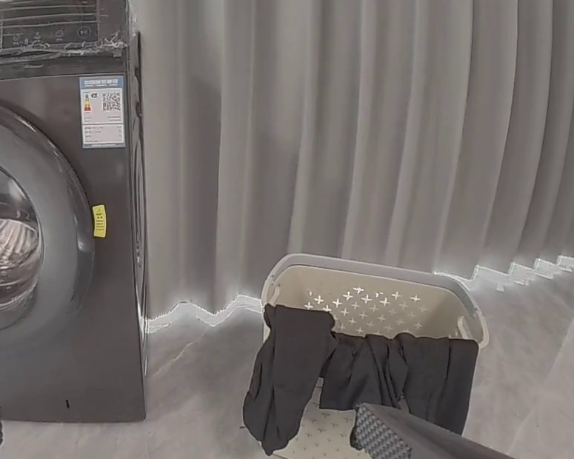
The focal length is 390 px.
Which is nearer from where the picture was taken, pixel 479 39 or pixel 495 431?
pixel 495 431

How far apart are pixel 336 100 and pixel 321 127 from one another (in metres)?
0.094

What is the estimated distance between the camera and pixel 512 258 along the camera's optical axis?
1.610 metres

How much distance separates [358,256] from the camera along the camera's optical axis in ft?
4.436

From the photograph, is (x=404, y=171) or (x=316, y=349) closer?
(x=316, y=349)

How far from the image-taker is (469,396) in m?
0.561

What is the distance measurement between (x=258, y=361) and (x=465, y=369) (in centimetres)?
32.0

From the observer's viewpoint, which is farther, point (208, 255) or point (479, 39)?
point (479, 39)

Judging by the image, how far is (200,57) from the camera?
95.1 cm

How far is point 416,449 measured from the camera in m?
0.092

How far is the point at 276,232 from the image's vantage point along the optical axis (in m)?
1.203

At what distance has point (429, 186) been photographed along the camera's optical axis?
1353mm

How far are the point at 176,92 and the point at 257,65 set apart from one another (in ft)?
0.815

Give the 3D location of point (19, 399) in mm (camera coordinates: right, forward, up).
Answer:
(-532, 633, -368)

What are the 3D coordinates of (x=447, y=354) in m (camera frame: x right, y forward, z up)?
(0.244, 0.566, -0.182)

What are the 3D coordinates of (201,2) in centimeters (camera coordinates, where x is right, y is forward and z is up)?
(-19.8, 89.8, 59.6)

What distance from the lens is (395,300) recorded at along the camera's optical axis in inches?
32.81

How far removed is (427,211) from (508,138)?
470 millimetres

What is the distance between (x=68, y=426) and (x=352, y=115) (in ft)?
3.628

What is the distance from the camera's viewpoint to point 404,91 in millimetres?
1186

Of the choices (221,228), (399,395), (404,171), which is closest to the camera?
(399,395)

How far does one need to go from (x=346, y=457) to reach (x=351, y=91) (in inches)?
36.79

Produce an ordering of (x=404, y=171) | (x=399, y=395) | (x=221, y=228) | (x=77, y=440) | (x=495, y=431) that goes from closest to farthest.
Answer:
(x=399, y=395), (x=77, y=440), (x=495, y=431), (x=221, y=228), (x=404, y=171)
